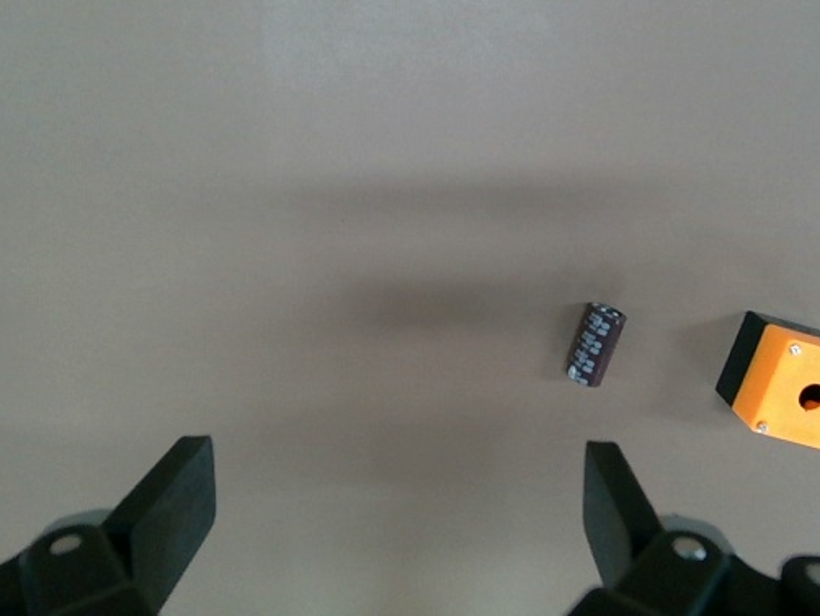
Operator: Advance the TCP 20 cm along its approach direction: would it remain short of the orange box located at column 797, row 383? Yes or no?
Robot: yes
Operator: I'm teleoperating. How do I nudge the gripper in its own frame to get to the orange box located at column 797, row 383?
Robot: It's 27.5 cm to the right, 9.1 cm down and 29.1 cm forward in the gripper's frame.
